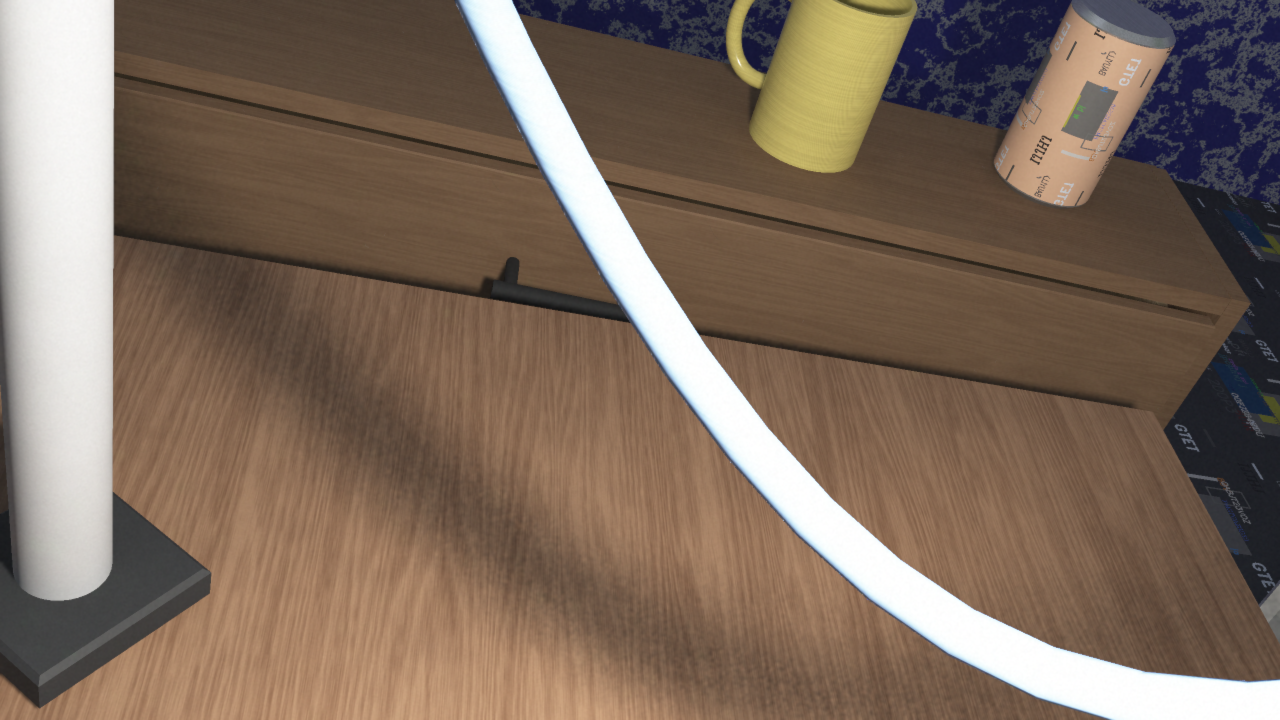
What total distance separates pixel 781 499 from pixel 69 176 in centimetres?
19.9

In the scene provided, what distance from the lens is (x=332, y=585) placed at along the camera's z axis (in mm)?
460

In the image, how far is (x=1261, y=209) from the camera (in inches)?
104.11

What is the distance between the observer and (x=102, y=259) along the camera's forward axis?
339mm

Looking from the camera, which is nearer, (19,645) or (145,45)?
(19,645)

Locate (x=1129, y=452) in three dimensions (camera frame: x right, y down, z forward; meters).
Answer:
(0.248, 0.047, 0.651)

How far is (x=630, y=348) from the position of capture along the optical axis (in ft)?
2.01

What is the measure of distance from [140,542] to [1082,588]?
1.270ft

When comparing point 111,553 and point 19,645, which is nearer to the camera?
point 19,645

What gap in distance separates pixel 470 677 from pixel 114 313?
22.8 cm

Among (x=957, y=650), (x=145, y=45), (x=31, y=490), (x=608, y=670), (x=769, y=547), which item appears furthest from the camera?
(x=145, y=45)

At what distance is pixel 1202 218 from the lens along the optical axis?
253.6cm

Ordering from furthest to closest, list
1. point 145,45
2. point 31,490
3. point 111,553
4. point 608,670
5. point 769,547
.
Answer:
point 145,45
point 769,547
point 608,670
point 111,553
point 31,490

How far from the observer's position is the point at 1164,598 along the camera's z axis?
0.57m

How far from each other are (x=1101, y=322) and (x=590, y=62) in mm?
358

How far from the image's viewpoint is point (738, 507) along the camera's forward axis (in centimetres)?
54.6

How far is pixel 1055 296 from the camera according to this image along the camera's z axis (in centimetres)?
77.6

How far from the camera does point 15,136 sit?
0.30 meters

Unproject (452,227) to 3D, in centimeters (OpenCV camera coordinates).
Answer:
(-10.8, -7.7, 74.1)

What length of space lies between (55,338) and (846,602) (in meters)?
0.32

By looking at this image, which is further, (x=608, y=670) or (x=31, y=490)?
(x=608, y=670)

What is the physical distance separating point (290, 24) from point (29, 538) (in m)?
0.44

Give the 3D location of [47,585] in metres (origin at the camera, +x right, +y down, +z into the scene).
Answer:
(-0.187, 0.071, 0.404)
